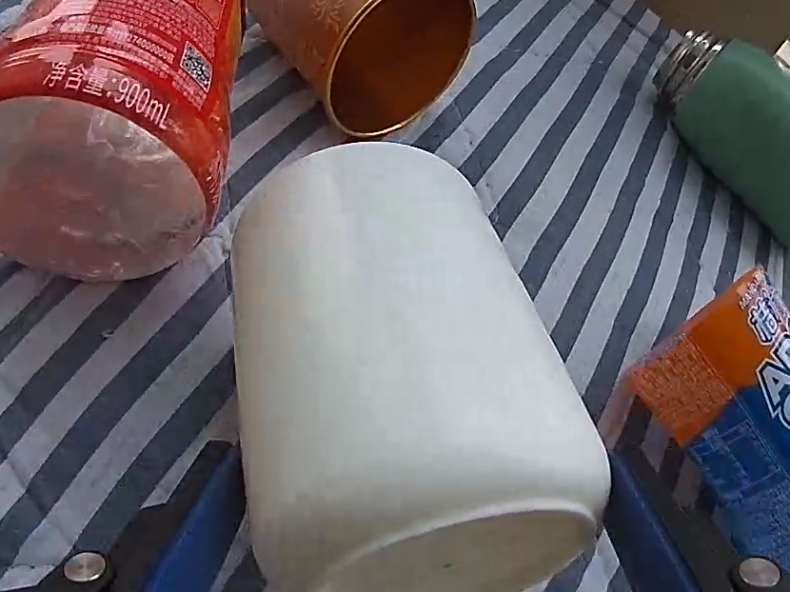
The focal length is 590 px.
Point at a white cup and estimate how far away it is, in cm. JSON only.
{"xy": [424, 461], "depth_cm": 8.5}
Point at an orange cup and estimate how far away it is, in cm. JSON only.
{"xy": [377, 31], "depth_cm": 23.2}
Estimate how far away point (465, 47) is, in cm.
22.7
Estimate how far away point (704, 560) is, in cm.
7.2
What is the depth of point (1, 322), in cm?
15.4
